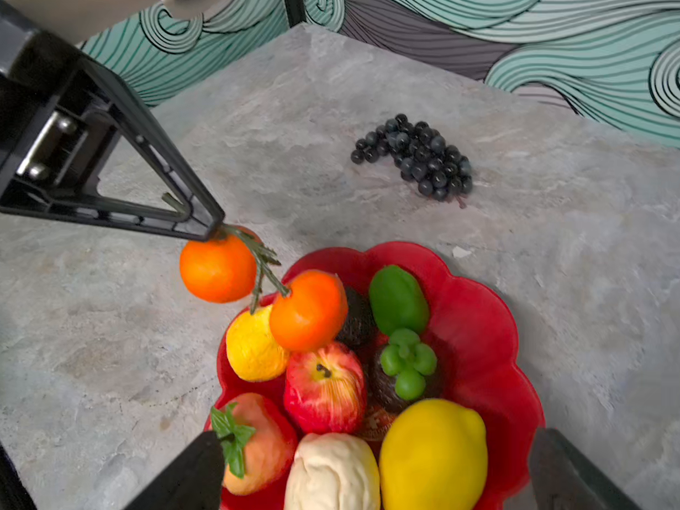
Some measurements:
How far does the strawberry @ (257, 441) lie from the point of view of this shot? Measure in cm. 25.0
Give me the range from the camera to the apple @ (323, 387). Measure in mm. 273
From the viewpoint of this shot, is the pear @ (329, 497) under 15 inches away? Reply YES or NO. YES.
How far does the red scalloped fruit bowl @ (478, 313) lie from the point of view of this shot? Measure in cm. 32.0
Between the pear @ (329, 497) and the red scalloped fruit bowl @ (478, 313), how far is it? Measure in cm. 17.9
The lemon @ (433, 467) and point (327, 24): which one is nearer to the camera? lemon @ (433, 467)
